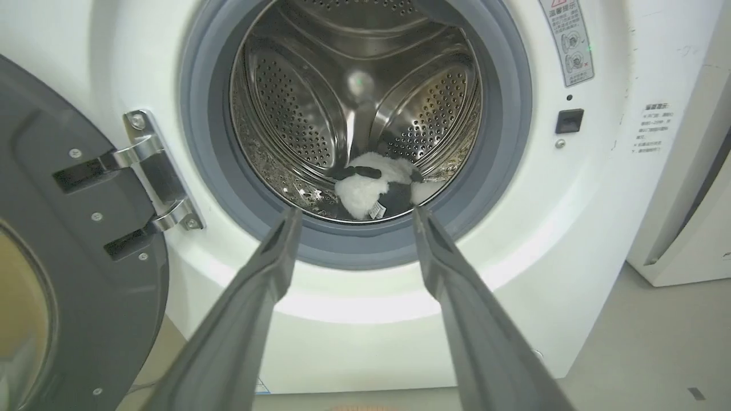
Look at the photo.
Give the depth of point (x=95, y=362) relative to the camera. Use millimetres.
Around 268 mm.

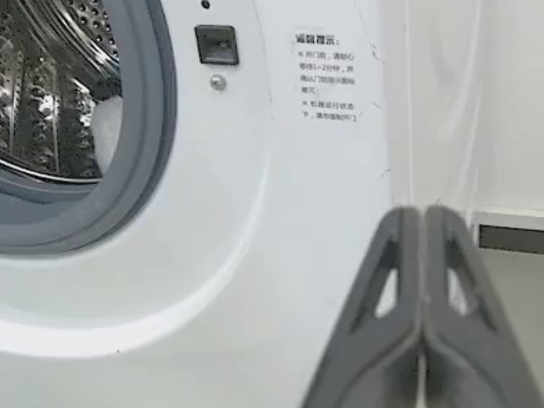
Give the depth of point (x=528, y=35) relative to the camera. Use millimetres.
Around 789 mm.

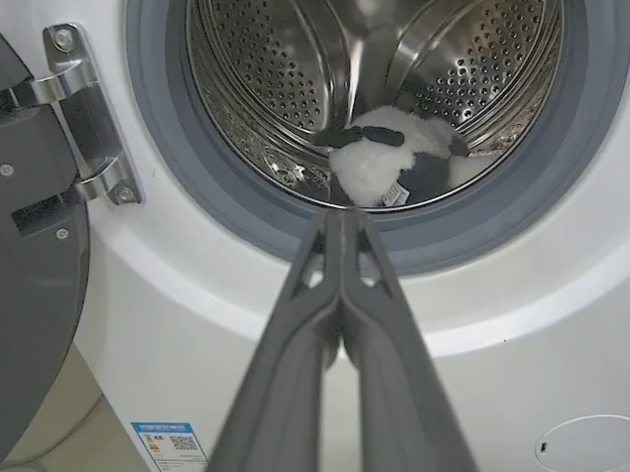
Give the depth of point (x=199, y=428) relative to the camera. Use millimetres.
Around 554 mm.

